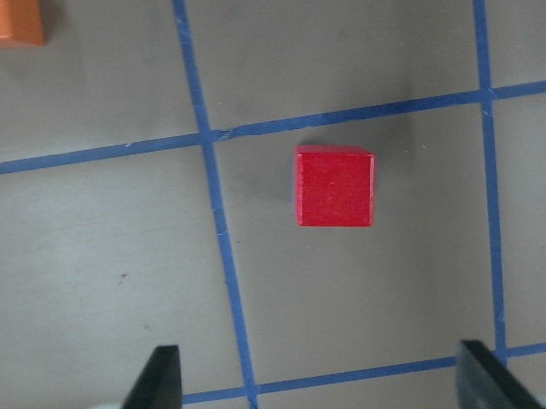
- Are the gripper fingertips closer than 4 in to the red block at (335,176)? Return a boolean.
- False
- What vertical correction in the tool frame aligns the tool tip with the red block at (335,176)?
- 1.8 in up
